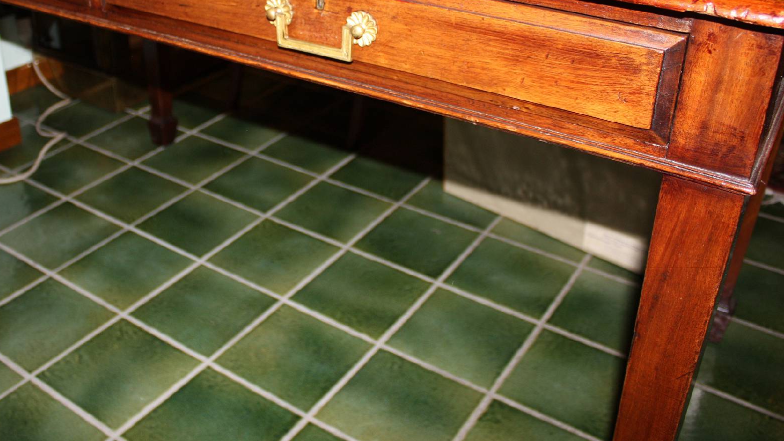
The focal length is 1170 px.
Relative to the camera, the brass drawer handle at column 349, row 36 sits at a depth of 127 cm.
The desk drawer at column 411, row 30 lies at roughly 123 cm from the camera.
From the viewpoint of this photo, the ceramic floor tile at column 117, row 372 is 175 cm away.
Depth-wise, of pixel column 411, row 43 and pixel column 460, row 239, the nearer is pixel column 411, row 43.
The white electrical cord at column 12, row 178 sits 229 cm from the camera.
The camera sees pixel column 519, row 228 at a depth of 209 cm.
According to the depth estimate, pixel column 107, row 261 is 201 cm from the camera.
